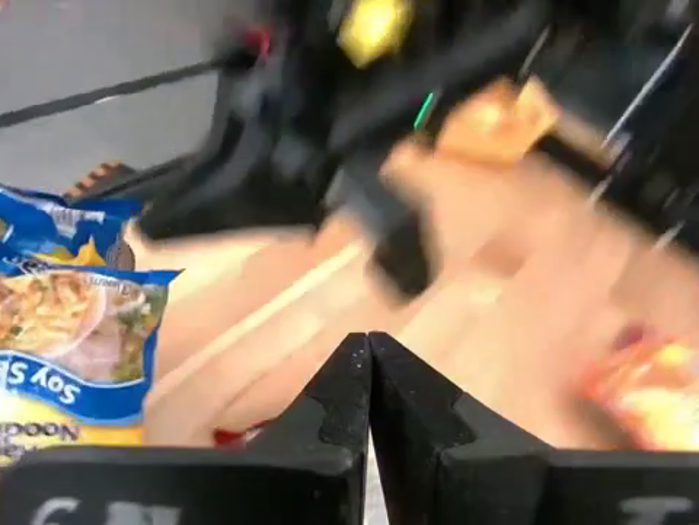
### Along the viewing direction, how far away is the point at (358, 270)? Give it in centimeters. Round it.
45 cm

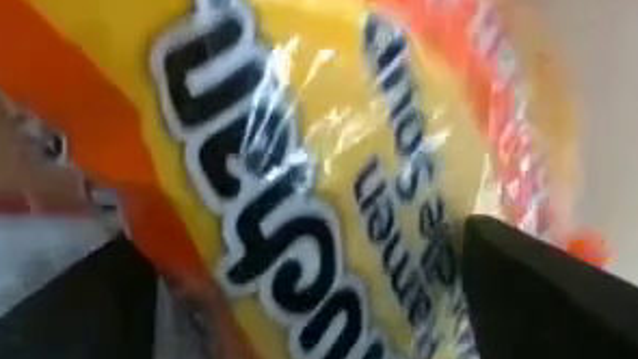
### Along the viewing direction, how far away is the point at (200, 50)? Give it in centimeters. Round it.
7 cm

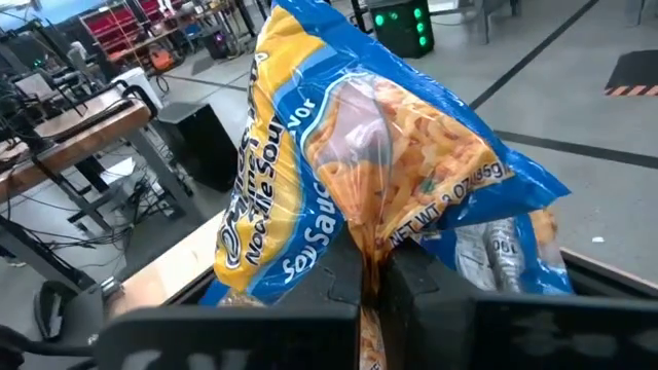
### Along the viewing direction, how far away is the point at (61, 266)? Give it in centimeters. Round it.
121 cm

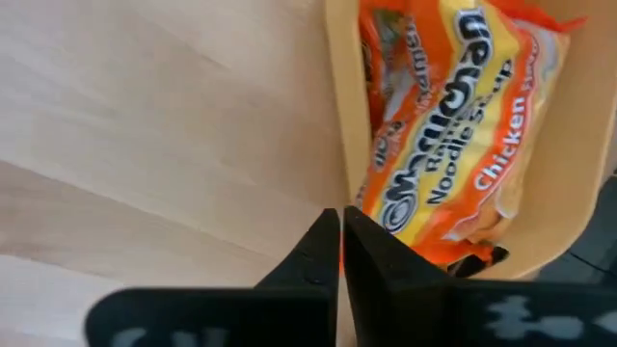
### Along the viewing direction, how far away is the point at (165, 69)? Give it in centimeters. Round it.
16 cm

